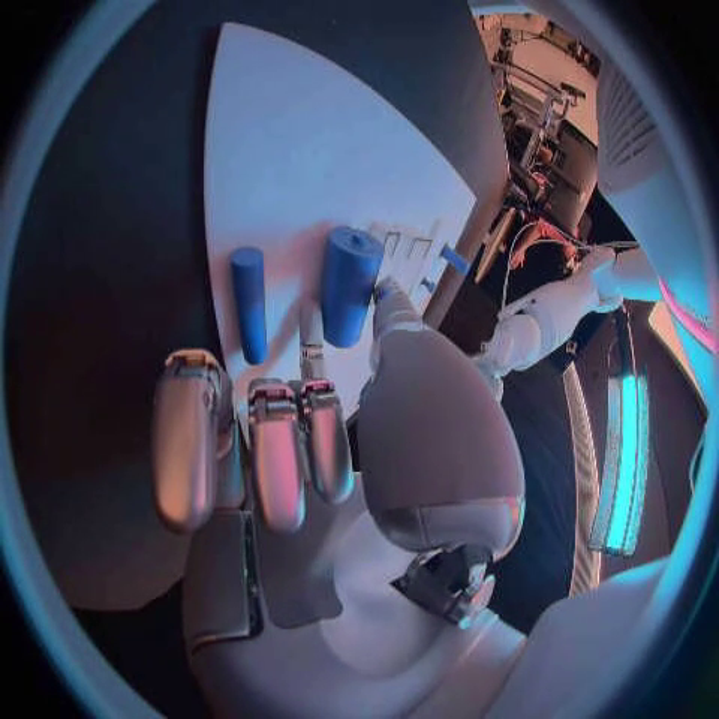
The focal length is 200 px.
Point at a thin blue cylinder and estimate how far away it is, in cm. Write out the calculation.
Position in the image: (250, 306)
Edge pixels: (245, 247), (251, 364)
Apparent span = sqrt((251 - 245)**2 + (364 - 247)**2) = 117 px
Real span ~ 4.8 cm
Distance = focal length * real span / apparent span = 200 * 4.8 / 117 = 8.2 cm
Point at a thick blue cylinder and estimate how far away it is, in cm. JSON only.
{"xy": [349, 285], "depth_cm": 11.3}
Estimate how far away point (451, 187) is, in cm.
19.0
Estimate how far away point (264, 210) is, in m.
0.075
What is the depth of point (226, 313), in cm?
8.9
